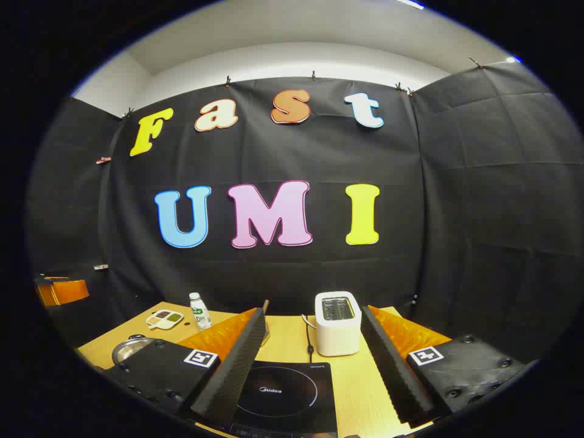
For the log: distance between pixel <359, 261> and the white toaster at <337, 322>?
0.494 m
how far is pixel <269, 368> from pixel <292, 162> in real life
0.906 m
At what distance from the camera does the white toaster at <337, 322> appear?
0.424 m
I'd like to know the distance between pixel <270, 126> and pixel <460, 263>.
1.178 m
What's the depth to pixel <292, 162>?
0.883 m
Please determine whether pixel <480, 220> is closer to the camera than pixel <270, 126>. (yes/no)
Yes
What is the depth value of pixel <359, 261>?
0.867 m
